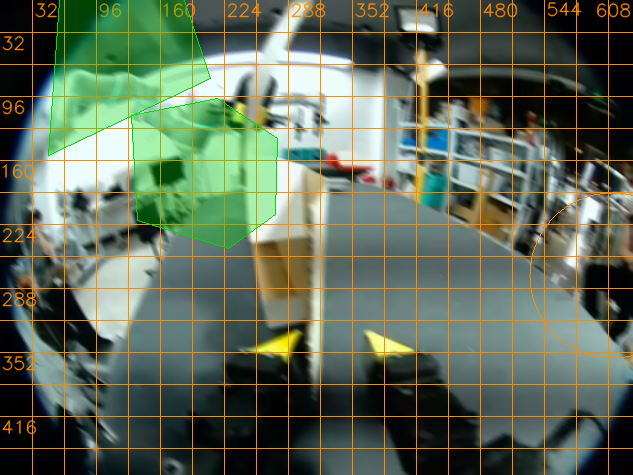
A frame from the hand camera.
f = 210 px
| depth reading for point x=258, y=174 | 11 centimeters |
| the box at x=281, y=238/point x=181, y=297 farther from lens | point x=181, y=297 |
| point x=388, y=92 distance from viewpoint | 265 centimeters |
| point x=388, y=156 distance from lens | 327 centimeters |
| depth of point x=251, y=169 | 11 centimeters |
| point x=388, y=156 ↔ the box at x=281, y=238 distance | 372 centimeters |
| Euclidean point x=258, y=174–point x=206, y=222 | 41 centimeters |
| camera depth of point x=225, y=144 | 238 centimeters |
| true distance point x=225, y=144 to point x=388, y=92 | 279 centimeters |
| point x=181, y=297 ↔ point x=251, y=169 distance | 20 centimeters |
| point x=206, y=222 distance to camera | 43 centimeters |
